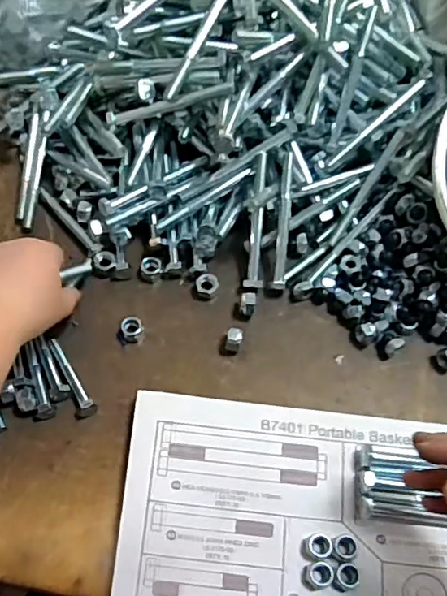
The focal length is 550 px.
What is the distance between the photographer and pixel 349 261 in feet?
1.594

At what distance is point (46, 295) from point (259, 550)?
0.779ft

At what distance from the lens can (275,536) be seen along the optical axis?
36.8 centimetres

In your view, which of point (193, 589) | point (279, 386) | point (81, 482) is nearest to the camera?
point (193, 589)

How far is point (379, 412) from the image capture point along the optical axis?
0.437m

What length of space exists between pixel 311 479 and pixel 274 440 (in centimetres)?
4.0

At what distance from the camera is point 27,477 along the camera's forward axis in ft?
1.267

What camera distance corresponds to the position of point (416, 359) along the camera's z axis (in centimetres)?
46.7

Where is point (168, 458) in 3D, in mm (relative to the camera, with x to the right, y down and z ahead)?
(-41, 120, 390)

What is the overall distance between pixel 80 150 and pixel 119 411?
240 millimetres

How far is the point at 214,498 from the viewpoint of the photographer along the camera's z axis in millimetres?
378

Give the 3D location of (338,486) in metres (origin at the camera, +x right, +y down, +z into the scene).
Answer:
(0.085, 0.141, 0.393)

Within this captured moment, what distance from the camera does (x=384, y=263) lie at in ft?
1.606

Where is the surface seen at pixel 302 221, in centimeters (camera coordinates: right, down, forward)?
(6.6, -5.8, 51.3)

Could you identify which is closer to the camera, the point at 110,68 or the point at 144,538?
the point at 144,538

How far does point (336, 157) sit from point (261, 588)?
0.356 meters

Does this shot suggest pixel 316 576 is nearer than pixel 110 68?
Yes

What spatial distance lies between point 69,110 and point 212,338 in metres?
0.232

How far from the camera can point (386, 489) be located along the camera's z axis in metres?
0.379

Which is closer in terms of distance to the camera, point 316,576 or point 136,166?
point 316,576

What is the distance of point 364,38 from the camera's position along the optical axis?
0.516 meters

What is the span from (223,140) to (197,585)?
33.0 cm

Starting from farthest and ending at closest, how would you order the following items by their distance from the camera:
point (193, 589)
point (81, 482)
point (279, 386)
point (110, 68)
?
point (110, 68) → point (279, 386) → point (81, 482) → point (193, 589)
